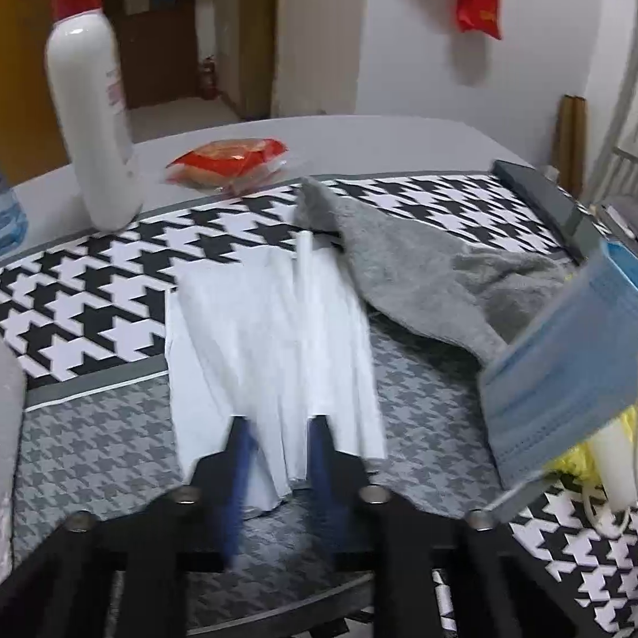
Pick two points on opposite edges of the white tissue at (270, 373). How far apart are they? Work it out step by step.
Real size ≈ 8.6 cm
Edges: (170, 388), (372, 359)
Size in pixels = √((372 − 170)² + (388 − 359)²) = 204 px
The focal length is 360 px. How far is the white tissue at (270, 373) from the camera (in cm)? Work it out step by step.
Depth = focal length × real size / size in pixels = 360 × 8.6 / 204 = 15.2 cm
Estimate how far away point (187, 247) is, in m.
0.199
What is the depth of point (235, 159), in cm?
22.6
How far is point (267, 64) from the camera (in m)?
1.985
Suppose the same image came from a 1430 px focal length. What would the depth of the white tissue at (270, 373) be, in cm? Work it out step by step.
Depth = focal length × real size / size in pixels = 1430 × 8.6 / 204 = 60.3 cm
